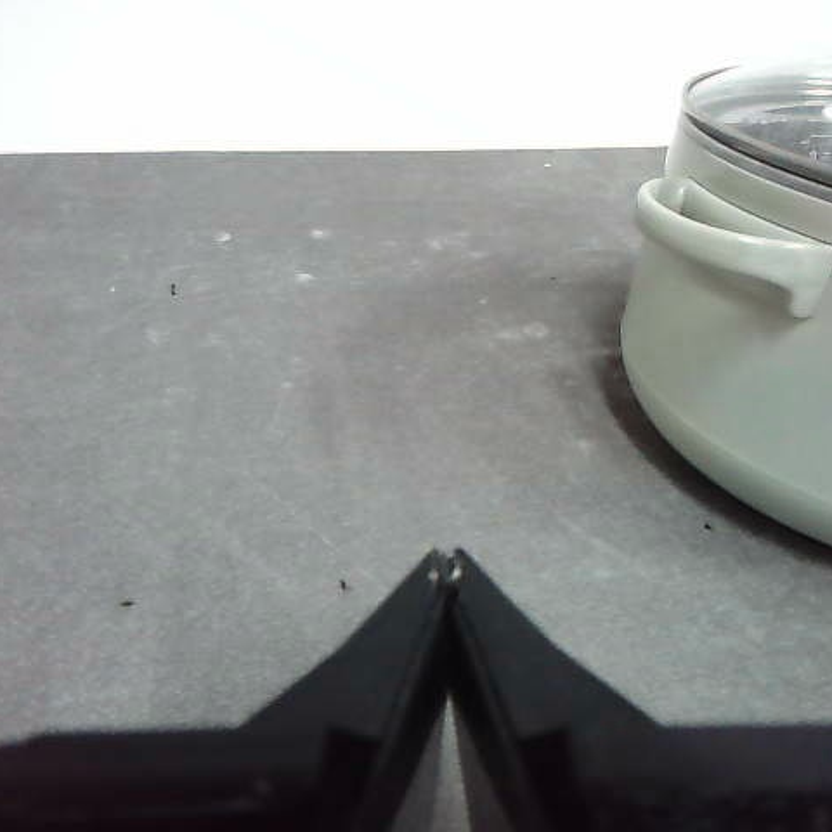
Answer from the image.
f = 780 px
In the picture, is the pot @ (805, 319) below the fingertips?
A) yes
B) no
B
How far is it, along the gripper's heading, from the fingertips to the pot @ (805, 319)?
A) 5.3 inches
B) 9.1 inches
A
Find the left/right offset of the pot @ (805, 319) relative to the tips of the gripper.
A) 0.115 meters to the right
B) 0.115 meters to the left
A
